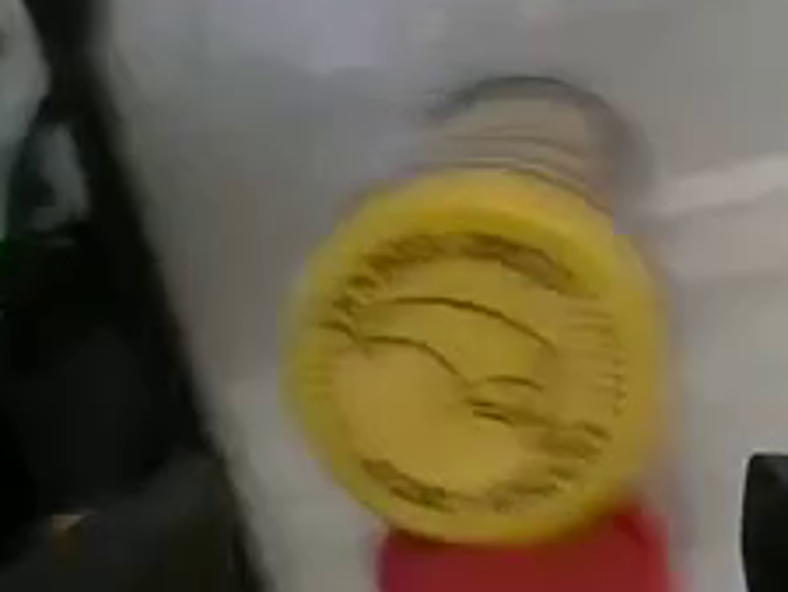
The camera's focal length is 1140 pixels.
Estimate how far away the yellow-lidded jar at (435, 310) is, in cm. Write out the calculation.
Actual span ≈ 5.0 cm
Edges: (295, 310), (656, 310)
Span in the image = 656 − 295 = 361 px
Depth = focal length × actual span ÷ span in the image = 1140 × 5.0 ÷ 361 = 15.8 cm
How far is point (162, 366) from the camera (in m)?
0.254
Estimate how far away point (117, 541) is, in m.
0.084
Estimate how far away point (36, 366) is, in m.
0.222
